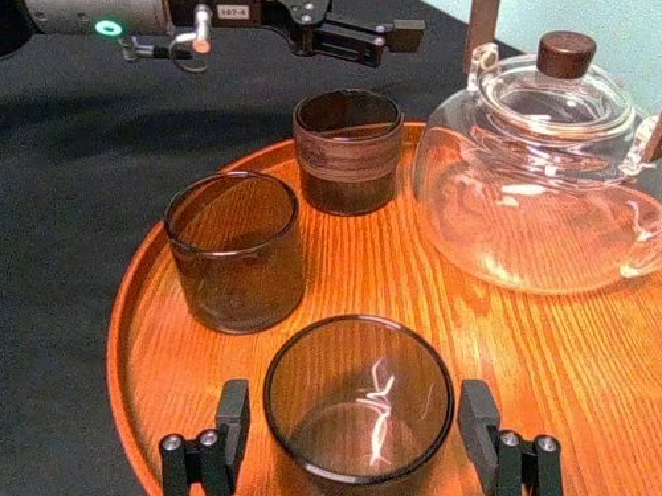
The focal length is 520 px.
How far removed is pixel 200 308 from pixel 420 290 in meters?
0.121

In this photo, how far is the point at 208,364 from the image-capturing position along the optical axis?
0.261 meters

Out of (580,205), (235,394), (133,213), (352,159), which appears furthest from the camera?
(133,213)

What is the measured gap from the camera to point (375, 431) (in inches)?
7.99

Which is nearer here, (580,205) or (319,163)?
(580,205)

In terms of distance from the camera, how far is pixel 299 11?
299mm

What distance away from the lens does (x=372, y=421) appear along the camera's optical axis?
20.5cm

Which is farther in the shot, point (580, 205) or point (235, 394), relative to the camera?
point (580, 205)

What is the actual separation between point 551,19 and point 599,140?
1.097 ft

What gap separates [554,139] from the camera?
9.79 inches

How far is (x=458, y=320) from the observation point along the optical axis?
0.277 m

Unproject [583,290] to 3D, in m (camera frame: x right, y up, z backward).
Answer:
(0.133, -0.022, -0.272)

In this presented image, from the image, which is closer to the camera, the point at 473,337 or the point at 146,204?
the point at 473,337

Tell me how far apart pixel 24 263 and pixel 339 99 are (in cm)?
23.0

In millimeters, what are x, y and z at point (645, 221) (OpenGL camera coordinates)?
(150, 13, -246)

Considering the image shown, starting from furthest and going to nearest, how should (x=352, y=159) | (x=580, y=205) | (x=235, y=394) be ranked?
(x=352, y=159)
(x=580, y=205)
(x=235, y=394)

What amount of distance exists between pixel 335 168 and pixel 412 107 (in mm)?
181

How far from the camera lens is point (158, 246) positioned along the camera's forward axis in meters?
0.319

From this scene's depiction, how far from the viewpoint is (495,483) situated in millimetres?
147

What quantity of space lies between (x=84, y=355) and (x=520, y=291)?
233 millimetres

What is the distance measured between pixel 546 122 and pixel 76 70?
19.57 inches

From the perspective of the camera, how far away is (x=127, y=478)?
222 mm

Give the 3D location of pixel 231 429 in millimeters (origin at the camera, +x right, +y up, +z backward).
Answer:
(-30, -55, -159)
